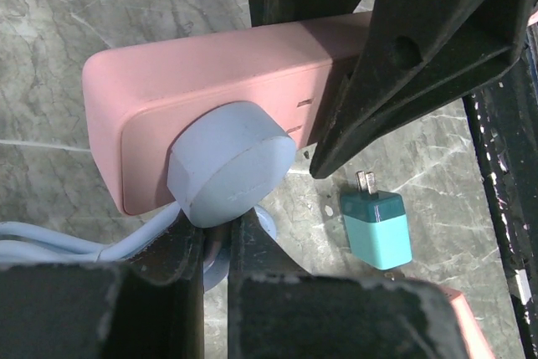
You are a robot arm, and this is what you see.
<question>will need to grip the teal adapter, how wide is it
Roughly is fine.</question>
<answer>4 centimetres</answer>
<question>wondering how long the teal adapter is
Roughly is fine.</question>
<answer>6 centimetres</answer>
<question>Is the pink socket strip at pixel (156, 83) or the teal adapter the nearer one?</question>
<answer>the pink socket strip</answer>
